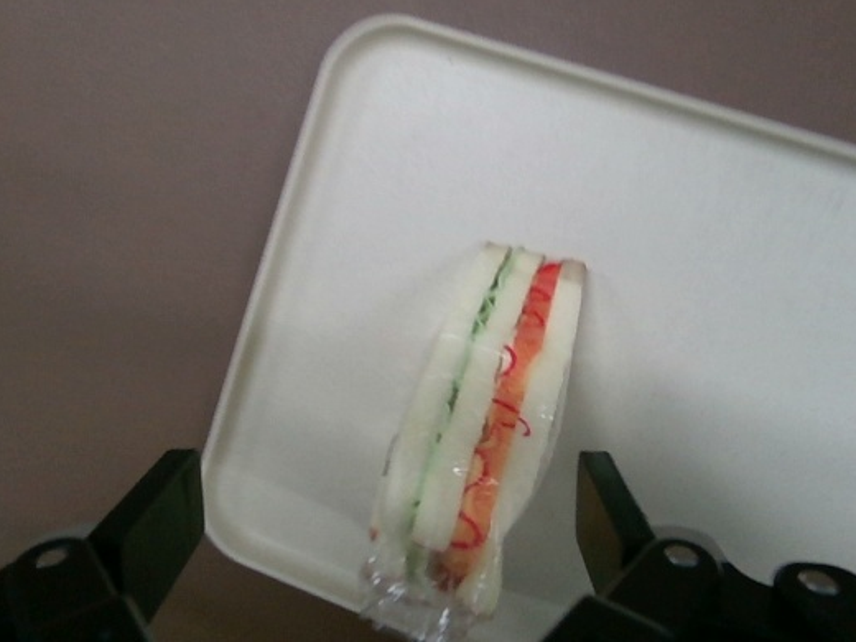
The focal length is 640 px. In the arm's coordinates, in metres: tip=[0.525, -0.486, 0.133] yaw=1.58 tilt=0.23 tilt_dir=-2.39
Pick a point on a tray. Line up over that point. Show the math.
Tray: at (733, 265)
Where the gripper would land: (435, 403)
Gap right in the image ≈ 0.118 m
Gap up in the image ≈ 0.048 m
Image right, in the arm's axes = (cos(yaw), sin(yaw)) = (cos(1.58), sin(1.58)) = (-0.009, 1.000)
Image up, in the arm's axes = (-sin(yaw), cos(yaw)) = (-1.000, -0.009)
Move = gap right * image right + gap up * image up = 0.118 * (-0.009, 1.000) + 0.048 * (-1.000, -0.009) = (-0.049, 0.118) m
Target = tip + move = (0.525, -0.486) + (-0.049, 0.118) = (0.476, -0.368) m
Distance to move = sqrt((-0.049)^2 + 0.118^2) = 0.128 m
Already lined up (within 0.02 m)? 0.128 >= 0.02, so no
